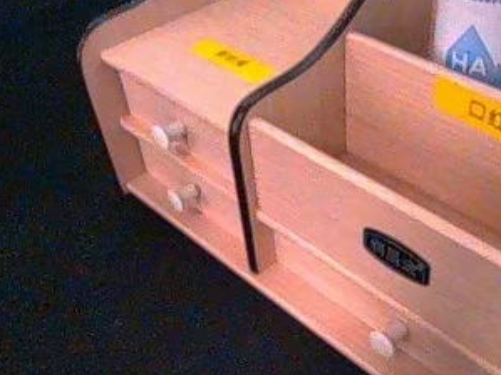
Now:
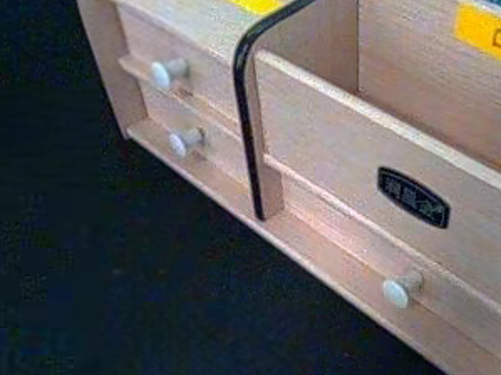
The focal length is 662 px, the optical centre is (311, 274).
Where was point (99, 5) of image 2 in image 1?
[103, 72]
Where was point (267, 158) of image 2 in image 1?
[260, 215]
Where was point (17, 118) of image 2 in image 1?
[21, 172]
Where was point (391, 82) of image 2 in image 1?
[376, 144]
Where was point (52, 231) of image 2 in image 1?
[55, 283]
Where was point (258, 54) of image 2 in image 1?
[252, 122]
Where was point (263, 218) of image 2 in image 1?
[257, 271]
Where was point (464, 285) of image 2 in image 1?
[445, 337]
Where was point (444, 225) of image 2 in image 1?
[425, 282]
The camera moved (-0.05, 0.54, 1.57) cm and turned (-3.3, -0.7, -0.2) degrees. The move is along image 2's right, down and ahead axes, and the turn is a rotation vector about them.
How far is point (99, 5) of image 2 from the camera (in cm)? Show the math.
In image 1: (103, 72)
Lens distortion: small
Corrected for the turn = (103, 72) rotated by (3.3, 0.7, 0.2) degrees = (109, 30)
Disparity in y = 30 − 5 = 25 px
Pixels from centre = 30 − 274 = -244 px
Depth = (focal length × move down − pixels from centre × move ahead) / disparity = (662 × 0.54 − (-244) × 1.57) / 25 = (357.48 − (-383.08)) / 25 = 740.56 / 25 = 29.6 cm
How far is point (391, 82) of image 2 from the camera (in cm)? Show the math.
In image 1: (376, 144)
Lens distortion: small
Corrected for the turn = (376, 144) rotated by (3.3, 0.7, 0.2) degrees = (386, 104)
Disparity in y = 104 − 82 = 22 px
Pixels from centre = 104 − 274 = -170 px
Depth = (focal length × move down − pixels from centre × move ahead) / disparity = (662 × 0.54 − (-170) × 1.57) / 22 = (357.48 − (-266.9)) / 22 = 624.38 / 22 = 28.4 cm
